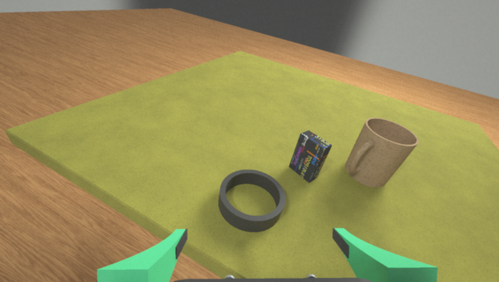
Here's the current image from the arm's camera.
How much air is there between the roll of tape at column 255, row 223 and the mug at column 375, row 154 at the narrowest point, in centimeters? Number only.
12.8

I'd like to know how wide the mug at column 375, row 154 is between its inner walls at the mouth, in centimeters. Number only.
7.7

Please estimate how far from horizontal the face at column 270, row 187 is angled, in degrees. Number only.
90

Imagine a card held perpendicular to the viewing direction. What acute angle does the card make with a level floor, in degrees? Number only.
55

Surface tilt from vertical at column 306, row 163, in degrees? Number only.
0

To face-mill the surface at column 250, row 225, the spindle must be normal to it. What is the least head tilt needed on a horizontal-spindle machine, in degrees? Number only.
0

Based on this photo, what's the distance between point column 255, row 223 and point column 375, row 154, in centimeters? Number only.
22.8

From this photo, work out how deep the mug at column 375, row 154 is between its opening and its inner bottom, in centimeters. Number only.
8.9

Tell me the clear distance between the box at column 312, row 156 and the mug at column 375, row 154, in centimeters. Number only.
4.1

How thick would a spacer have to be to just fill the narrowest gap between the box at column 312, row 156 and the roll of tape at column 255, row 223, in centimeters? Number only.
6.6

